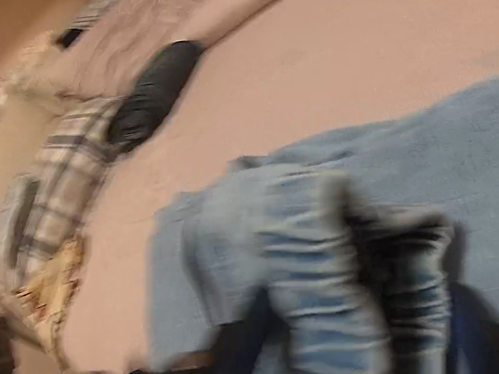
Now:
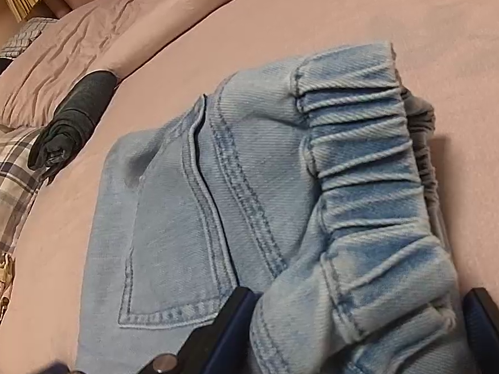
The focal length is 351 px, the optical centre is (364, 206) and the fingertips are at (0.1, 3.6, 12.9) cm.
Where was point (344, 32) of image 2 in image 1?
[495, 27]
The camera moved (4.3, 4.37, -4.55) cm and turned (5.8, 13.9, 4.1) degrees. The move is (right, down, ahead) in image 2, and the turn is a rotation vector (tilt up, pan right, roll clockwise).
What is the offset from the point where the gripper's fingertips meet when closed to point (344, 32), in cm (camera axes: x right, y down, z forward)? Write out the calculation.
Match in image 1: (495, 27)
Lens distortion: too large to triangulate
Depth ≈ 26.4 cm
Right of the camera ≈ -1.6 cm
Down from the camera ≈ -14.3 cm
Offset = (right, down, depth) − fingertips = (-1.6, -14.3, 26.4) − (0.1, 3.6, 12.9) = (-1.7, -17.9, 13.5) cm
Between the fingers? no
